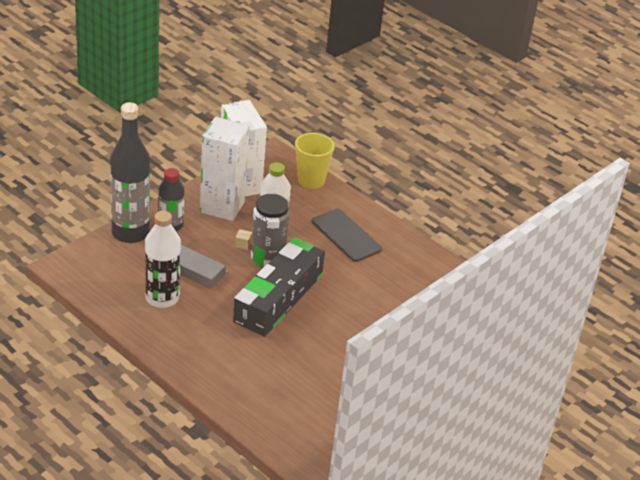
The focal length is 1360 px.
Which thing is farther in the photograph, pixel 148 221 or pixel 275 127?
pixel 275 127

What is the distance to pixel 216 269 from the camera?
8.620 feet

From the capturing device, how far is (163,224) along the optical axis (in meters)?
2.463

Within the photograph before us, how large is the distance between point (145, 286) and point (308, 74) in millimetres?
2457

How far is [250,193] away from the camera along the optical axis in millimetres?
2853

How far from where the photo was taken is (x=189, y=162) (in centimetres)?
444.7

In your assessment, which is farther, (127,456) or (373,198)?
(373,198)

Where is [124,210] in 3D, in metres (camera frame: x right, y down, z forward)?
(-0.382, -0.058, 2.653)

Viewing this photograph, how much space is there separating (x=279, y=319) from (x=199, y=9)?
2852 millimetres

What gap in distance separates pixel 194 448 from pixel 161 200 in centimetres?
101.9

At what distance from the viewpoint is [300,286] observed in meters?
2.595

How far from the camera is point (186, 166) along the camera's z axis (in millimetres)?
4429

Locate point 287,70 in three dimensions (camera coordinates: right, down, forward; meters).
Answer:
(-0.118, -0.614, 4.919)

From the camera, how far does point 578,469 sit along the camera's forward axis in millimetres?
3566

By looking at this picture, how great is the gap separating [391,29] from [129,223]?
2.721 meters

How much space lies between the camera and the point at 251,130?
274.6 cm
